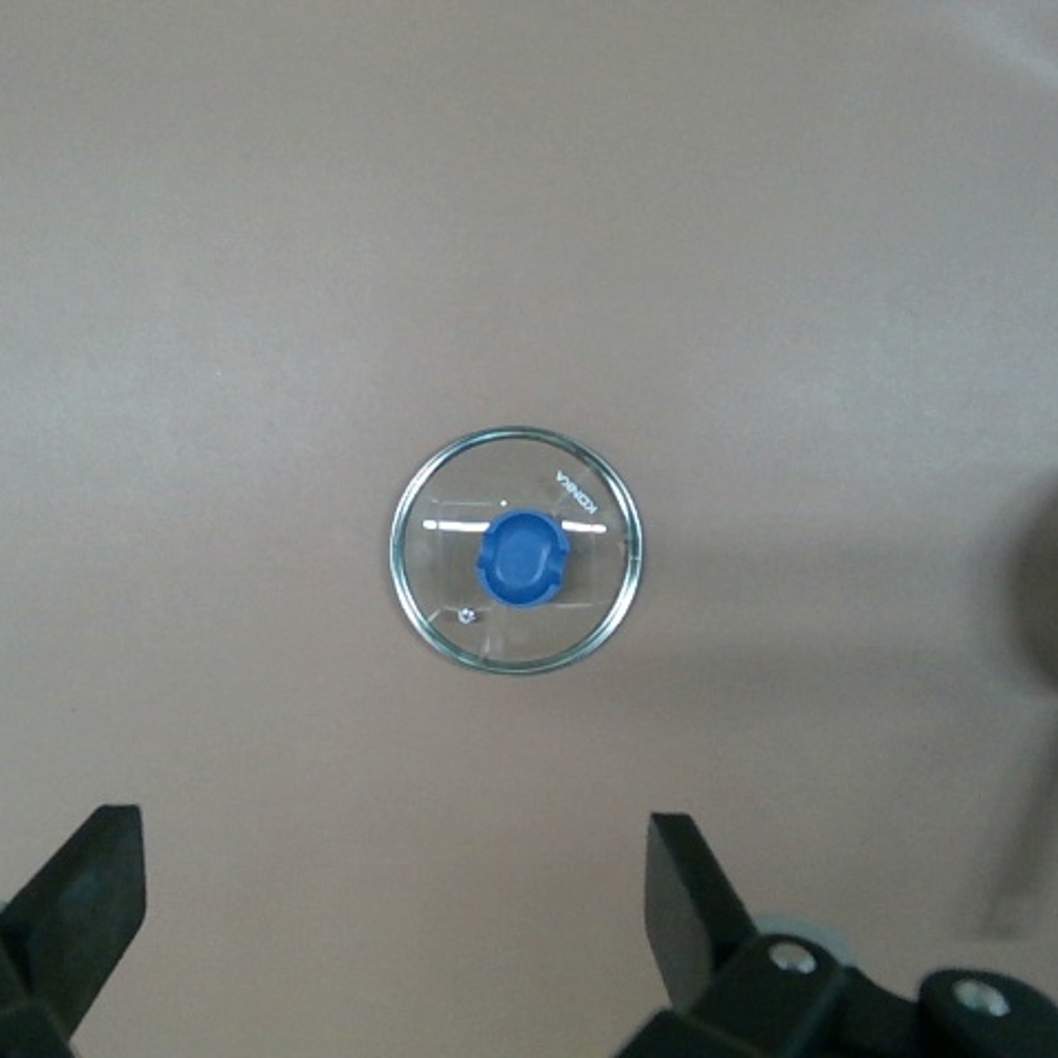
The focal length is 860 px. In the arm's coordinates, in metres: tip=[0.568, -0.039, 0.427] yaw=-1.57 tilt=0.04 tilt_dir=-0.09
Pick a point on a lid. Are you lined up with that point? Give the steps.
Lid: pixel (519, 541)
Where the gripper would land: (434, 601)
Error right in the image ≈ 0.056 m
Error up in the image ≈ 0.043 m
Image right, in the arm's axes = (cos(yaw), sin(yaw)) = (cos(-1.57), sin(-1.57)) = (0.001, -1.000)
Image up, in the arm's axes = (-sin(yaw), cos(yaw)) = (1.000, 0.001)
Move = error right × image right + error up × image up = 0.056 × (0.001, -1.000) + 0.043 × (1.000, 0.001) = (0.043, -0.056) m
Goal = tip + move = (0.568, -0.039) + (0.043, -0.056) = (0.611, -0.095) m
Distance to move = √(0.043² + (-0.056)²) = 0.071 m
Lined up (within 0.02 m)? 0.071 ≥ 0.02, so no
